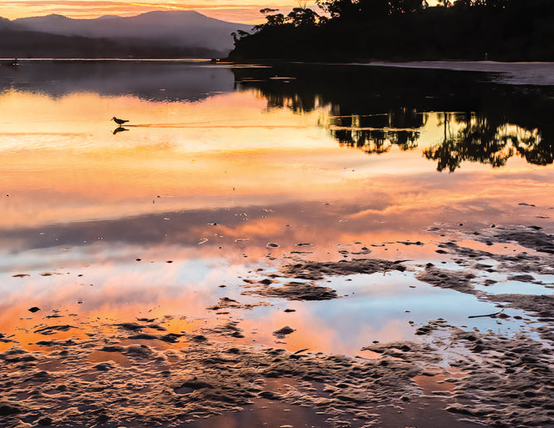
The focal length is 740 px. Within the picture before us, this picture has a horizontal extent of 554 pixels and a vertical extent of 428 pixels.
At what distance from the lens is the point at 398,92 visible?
48846mm

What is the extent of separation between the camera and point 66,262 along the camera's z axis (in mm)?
9867

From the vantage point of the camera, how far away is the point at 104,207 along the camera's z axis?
1331cm

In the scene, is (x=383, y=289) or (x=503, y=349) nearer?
(x=503, y=349)

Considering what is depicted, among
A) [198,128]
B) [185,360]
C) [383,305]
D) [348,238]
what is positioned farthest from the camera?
[198,128]

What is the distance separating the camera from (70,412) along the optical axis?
5808 millimetres

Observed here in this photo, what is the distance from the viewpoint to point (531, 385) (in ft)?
20.3

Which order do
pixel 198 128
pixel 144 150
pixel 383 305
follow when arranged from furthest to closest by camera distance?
pixel 198 128 > pixel 144 150 > pixel 383 305

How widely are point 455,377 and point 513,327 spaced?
4.72 feet

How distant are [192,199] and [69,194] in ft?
8.29

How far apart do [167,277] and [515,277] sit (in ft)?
13.9

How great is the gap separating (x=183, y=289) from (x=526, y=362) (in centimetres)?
397

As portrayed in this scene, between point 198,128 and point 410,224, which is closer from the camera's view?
point 410,224

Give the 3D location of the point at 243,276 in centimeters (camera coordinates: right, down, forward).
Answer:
(-40, 76, 925)

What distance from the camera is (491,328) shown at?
24.5ft

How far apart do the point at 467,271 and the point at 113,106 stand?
3261 cm

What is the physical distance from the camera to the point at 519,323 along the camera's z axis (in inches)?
299

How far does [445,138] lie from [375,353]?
55.8ft

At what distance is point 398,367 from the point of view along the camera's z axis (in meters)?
6.60

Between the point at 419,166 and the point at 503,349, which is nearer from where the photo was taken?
the point at 503,349

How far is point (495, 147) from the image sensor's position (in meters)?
20.8

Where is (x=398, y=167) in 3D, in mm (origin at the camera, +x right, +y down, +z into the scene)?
(2927, -1130, 17633)

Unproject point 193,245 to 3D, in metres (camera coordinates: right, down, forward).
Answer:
(-1.18, 0.44, 10.63)
